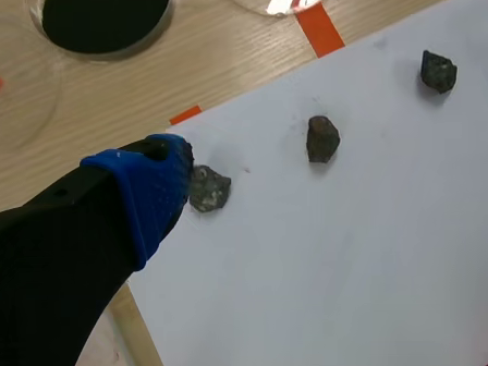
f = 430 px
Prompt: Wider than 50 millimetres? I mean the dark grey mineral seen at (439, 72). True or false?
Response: false

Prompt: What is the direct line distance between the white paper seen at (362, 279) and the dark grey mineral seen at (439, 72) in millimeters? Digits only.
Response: 133

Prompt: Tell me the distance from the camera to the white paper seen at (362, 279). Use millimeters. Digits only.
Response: 250

